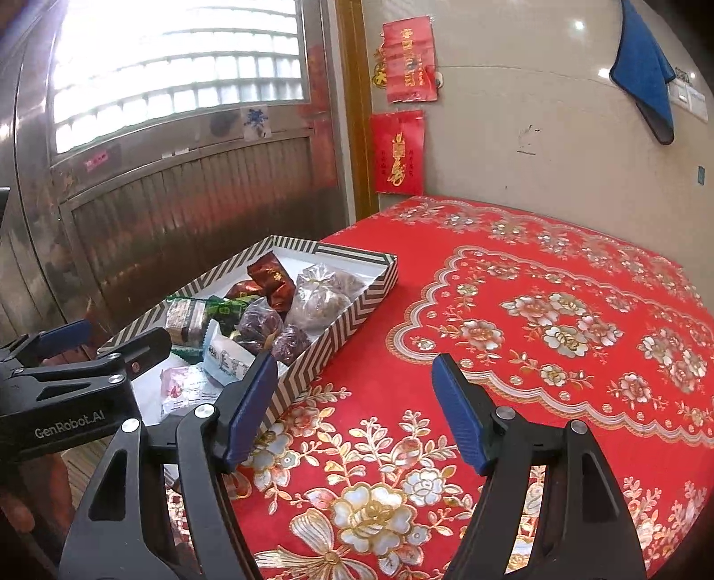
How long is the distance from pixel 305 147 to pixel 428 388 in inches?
26.36

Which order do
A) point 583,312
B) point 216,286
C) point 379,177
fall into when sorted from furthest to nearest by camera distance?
point 379,177, point 216,286, point 583,312

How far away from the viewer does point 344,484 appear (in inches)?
5.89

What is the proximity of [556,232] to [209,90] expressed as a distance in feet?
2.650

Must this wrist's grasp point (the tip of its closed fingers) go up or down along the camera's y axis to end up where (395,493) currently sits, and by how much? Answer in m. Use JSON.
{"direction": "down", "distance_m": 0.094}

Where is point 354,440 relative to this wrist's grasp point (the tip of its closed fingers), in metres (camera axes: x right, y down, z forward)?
(0.000, 0.071, 0.050)

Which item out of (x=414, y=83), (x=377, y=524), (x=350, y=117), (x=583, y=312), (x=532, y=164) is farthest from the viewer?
(x=350, y=117)

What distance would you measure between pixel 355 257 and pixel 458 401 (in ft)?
0.966

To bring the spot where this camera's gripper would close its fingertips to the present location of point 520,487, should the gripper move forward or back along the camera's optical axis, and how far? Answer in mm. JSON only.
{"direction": "back", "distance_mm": 85}

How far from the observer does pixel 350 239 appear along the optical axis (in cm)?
49.0

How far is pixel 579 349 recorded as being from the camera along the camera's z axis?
215 millimetres

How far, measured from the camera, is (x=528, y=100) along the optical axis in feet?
1.490

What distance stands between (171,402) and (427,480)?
21.5 cm

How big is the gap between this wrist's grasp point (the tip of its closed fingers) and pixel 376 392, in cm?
9.9

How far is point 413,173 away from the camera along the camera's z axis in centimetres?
73.3

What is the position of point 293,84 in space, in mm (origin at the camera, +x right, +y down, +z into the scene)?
(-155, -538, 552)

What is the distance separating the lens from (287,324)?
28.5 cm

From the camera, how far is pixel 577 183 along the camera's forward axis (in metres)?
0.476

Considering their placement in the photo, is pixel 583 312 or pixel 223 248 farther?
pixel 223 248

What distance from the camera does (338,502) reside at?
0.453 feet

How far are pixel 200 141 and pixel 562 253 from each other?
731mm

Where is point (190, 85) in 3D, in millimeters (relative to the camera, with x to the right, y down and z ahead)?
(-330, -416, 363)

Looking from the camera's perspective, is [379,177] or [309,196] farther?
[379,177]

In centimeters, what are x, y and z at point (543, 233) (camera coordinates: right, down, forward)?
(40.4, -12.4, 47.5)

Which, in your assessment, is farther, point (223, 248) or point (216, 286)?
point (223, 248)

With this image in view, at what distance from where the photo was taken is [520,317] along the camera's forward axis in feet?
0.890

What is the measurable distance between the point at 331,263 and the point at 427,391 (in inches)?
9.30
